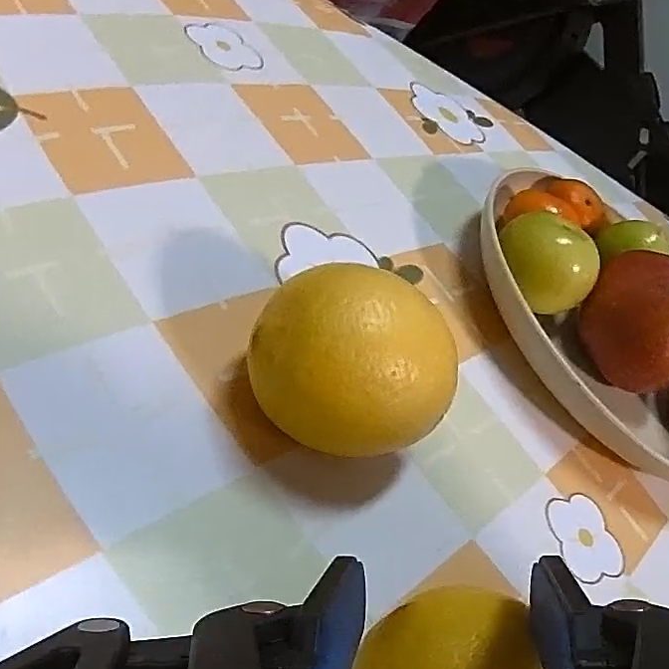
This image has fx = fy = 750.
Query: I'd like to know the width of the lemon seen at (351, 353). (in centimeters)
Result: 6.0 centimetres.
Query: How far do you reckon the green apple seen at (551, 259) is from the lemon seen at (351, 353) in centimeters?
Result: 15.1 centimetres.
